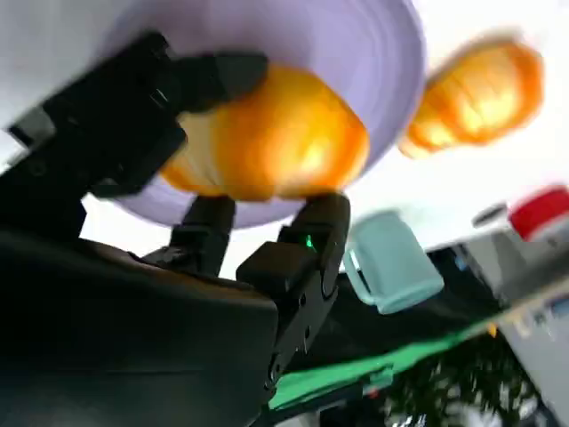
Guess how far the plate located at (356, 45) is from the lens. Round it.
19 cm
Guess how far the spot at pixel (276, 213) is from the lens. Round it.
28 cm
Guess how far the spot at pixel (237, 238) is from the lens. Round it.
34 cm
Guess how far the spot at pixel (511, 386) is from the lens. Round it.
335 cm
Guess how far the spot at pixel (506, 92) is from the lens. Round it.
23 cm
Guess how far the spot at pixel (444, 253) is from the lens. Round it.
102 cm
